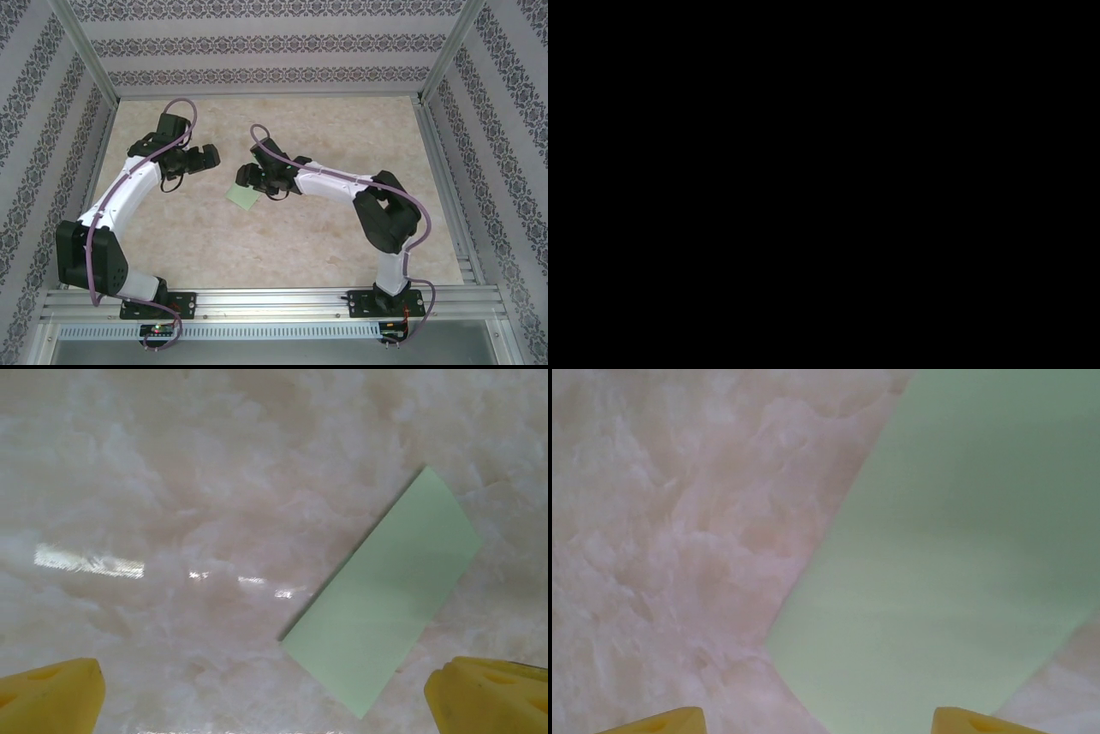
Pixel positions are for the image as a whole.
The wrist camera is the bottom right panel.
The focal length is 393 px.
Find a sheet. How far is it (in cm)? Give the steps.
Position in the image: (976, 554)
Endpoints: (859, 476), (1094, 608)
Size in the image = sqrt((1094 - 859)**2 + (608 - 476)**2) = 270 px
Real size ~ 9.5 cm
Depth = focal length * real size / size in the image = 393 * 9.5 / 270 = 13.8 cm
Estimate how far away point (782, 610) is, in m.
0.190
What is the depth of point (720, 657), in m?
0.217
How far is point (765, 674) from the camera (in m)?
0.200
